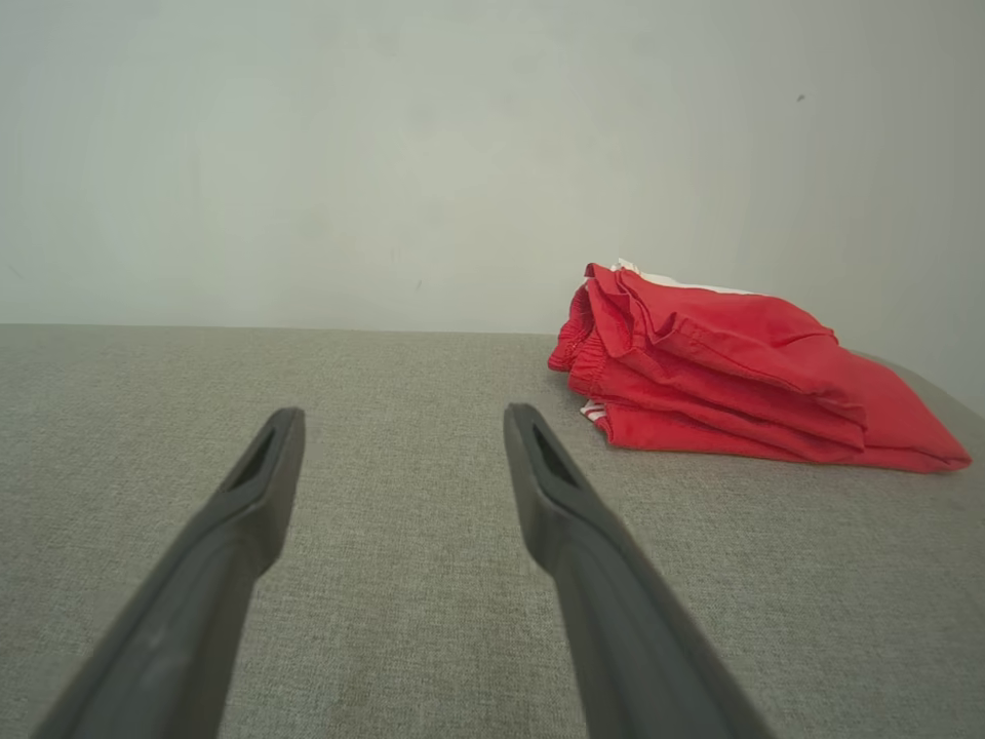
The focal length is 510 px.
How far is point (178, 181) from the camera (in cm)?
56.1
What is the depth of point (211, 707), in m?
0.062
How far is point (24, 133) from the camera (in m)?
0.563
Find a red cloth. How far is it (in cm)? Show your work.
Position in the image: (715, 371)
Opposite edges: (557, 345), (932, 414)
Span in pixels = sqrt((932 - 557)^2 + (414 - 345)^2) = 381 px
Real span: about 21.4 cm
Depth = focal length * real span / span in pixels = 510 * 21.4 / 381 = 28.6 cm
